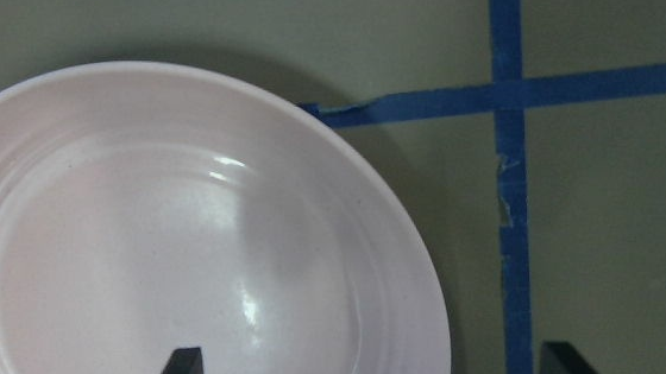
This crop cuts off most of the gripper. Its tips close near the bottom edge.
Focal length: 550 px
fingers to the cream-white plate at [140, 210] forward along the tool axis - 5 centimeters.
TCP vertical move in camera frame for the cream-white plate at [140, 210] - Up.
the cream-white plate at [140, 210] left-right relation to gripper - Left.
